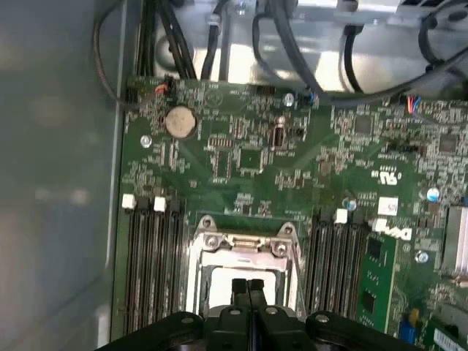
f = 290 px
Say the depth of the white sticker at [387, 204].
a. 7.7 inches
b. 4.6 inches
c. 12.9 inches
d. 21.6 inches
a.
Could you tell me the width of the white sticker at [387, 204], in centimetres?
1.3 centimetres.
